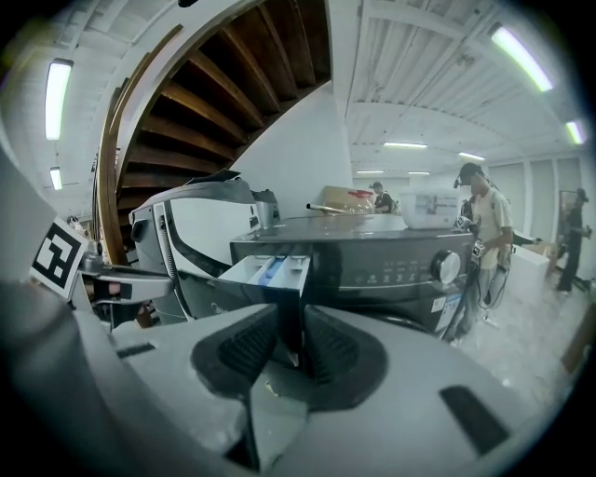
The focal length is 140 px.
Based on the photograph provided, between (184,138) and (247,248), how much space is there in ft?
4.320

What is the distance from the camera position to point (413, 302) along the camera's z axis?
0.220 metres

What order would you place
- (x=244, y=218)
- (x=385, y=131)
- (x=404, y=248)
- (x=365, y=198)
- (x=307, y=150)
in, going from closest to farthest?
(x=404, y=248) < (x=244, y=218) < (x=365, y=198) < (x=307, y=150) < (x=385, y=131)

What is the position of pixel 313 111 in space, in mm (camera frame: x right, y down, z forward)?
(275, -1574, 1380)

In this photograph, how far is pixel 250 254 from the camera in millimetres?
328

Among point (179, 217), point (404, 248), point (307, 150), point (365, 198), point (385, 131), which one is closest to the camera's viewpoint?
point (404, 248)

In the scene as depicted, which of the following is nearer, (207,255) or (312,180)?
(207,255)

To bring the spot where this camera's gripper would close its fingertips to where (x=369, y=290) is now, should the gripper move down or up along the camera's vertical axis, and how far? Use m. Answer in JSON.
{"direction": "down", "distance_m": 0.047}

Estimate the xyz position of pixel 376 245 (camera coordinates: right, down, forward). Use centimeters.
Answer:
(15.2, 1.2, 22.7)

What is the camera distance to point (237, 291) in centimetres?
12.2

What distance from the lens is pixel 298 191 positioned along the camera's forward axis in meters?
1.668

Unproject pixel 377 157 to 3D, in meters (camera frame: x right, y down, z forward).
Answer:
(2.832, -2.643, 3.817)

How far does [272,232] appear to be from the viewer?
39.9cm

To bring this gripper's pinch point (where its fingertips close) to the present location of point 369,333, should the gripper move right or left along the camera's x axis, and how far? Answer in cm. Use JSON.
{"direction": "right", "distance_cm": 4.7}

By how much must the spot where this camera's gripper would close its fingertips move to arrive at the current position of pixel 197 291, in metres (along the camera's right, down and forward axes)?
(-0.104, 0.010, 0.038)

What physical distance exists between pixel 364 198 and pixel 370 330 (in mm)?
1081

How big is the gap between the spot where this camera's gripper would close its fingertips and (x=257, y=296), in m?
0.025

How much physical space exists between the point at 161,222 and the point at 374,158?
538.6cm

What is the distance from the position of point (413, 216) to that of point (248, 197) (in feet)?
2.296

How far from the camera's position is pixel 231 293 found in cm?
12.6

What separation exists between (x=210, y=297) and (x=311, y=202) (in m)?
1.671

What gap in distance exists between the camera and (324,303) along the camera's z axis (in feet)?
0.891

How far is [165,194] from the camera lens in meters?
0.473

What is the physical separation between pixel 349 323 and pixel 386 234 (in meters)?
0.239

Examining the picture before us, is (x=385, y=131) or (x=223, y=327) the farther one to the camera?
(x=385, y=131)

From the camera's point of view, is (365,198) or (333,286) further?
(365,198)

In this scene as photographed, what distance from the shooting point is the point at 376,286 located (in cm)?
23.7
